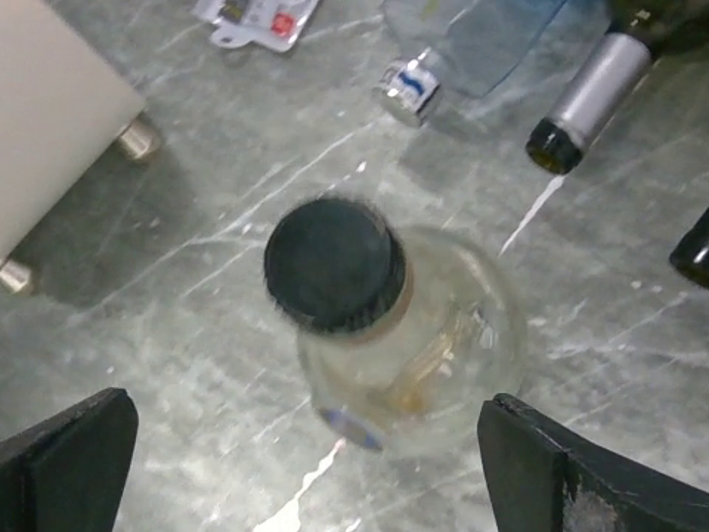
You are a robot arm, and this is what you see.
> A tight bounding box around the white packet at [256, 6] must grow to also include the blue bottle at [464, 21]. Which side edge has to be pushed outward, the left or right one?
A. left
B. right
B
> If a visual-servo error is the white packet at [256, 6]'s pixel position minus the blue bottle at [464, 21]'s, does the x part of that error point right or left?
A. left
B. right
A
